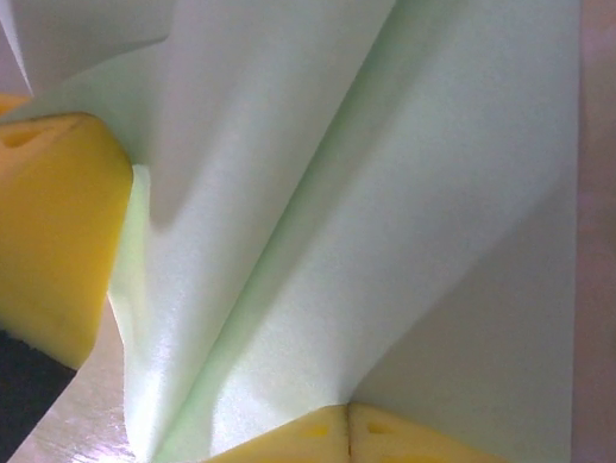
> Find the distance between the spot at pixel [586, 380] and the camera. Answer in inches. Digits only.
2.6
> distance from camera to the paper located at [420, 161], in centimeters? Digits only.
6.5
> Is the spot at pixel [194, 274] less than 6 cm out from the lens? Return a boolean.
false
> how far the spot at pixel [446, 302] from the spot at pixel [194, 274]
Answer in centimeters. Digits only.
4.9
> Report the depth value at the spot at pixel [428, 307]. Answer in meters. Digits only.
0.073
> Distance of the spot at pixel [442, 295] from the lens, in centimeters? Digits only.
7.1
